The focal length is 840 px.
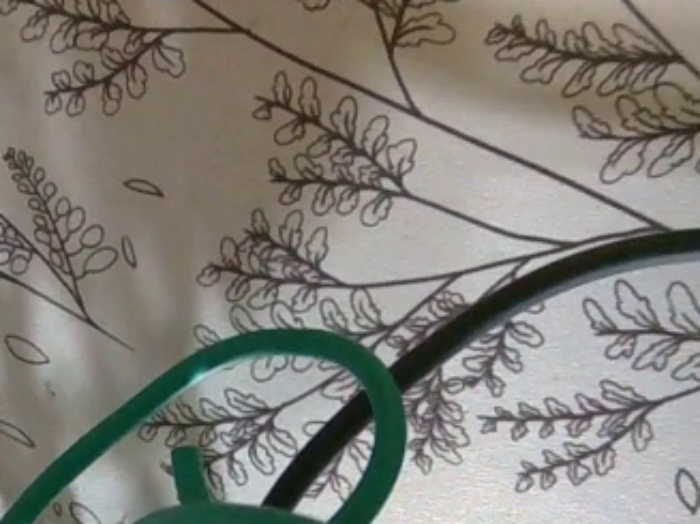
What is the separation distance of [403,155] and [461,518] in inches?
1.66

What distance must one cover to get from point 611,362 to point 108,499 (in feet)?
0.21

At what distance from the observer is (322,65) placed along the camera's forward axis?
0.09m

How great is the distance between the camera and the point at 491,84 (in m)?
0.09

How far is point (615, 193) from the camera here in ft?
0.29

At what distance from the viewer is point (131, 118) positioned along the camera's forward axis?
0.10 metres

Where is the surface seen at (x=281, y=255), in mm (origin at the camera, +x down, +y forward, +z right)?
(-1, 96, -8)

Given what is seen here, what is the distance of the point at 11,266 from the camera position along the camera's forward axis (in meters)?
0.10

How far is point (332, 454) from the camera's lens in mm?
90

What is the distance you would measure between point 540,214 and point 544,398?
20 mm

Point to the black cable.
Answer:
(651, 255)

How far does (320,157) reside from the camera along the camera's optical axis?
0.09 metres

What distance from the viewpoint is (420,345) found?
9.3 centimetres

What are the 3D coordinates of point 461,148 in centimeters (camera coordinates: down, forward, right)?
(-1.2, 9.1, 1.1)
